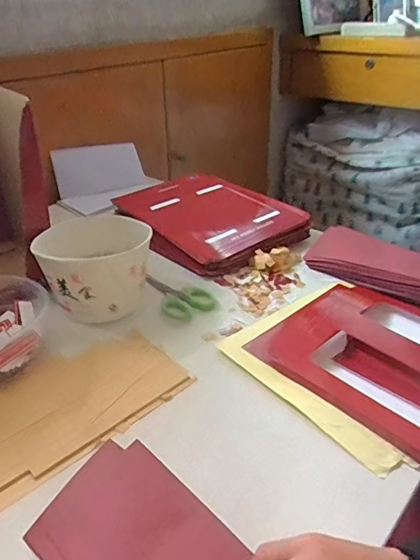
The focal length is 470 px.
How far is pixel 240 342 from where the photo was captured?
539 mm

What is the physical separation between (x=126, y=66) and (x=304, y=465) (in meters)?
0.85

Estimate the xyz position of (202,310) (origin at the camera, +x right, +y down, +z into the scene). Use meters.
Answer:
(-0.009, 0.038, 0.595)

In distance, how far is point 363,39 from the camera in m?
1.28

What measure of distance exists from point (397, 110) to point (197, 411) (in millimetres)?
1172

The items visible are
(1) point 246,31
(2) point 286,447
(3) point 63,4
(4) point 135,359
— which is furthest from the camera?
(1) point 246,31

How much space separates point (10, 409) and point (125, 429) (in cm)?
11.8

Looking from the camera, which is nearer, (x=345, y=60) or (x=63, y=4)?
(x=63, y=4)

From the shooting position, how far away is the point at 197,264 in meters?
0.68

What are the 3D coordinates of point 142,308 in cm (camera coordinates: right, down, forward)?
(-8.4, 3.5, 58.9)

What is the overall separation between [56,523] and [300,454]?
20.5 cm

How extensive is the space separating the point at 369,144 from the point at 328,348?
1.04m

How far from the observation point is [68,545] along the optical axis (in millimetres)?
343

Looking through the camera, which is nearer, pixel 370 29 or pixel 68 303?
pixel 68 303

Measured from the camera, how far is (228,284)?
64.8 centimetres

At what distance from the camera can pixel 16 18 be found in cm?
77.8

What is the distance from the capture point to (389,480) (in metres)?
0.40

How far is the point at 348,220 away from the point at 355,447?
1.15 meters

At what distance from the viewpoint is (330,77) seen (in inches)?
52.84

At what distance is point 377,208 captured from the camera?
1394mm

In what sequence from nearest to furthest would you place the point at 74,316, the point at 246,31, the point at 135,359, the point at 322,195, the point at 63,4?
the point at 135,359, the point at 74,316, the point at 63,4, the point at 246,31, the point at 322,195

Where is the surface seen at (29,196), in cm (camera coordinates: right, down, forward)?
(-21.8, -10.1, 56.8)

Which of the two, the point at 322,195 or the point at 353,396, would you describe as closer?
the point at 353,396
